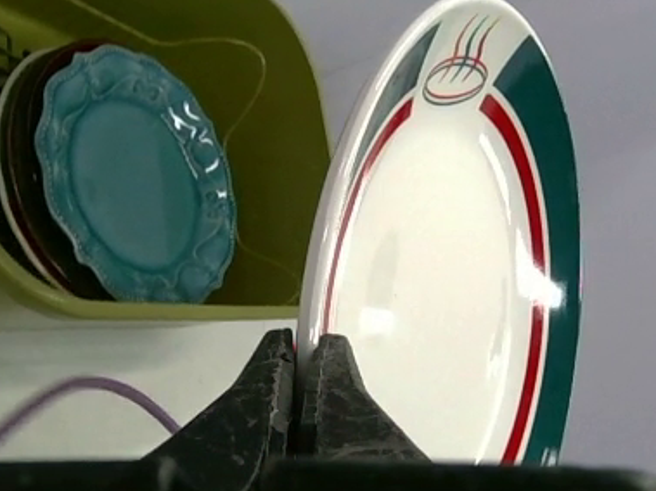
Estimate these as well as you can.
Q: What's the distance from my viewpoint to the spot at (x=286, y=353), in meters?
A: around 0.125 m
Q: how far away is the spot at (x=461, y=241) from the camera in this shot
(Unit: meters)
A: around 0.242 m
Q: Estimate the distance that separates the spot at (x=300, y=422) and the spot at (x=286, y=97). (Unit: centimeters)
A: around 55.5 cm
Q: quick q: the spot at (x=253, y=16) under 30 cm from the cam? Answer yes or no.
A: no
